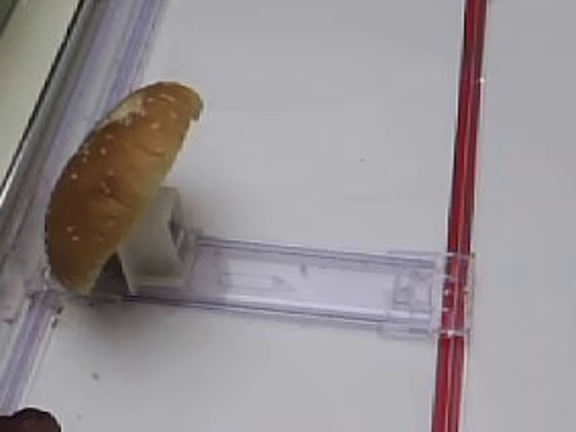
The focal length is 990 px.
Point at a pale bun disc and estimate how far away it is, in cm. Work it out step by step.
Location: (106, 184)
Edge pixels: (51, 266), (178, 84)
Apparent size = √((178 - 51)² + (266 - 84)²) = 222 px
Actual size ≈ 8.1 cm
Distance = focal length · actual size / apparent size = 990 · 8.1 / 222 = 36.1 cm
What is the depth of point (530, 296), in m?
0.41
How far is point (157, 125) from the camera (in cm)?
35.2
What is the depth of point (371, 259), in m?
0.42
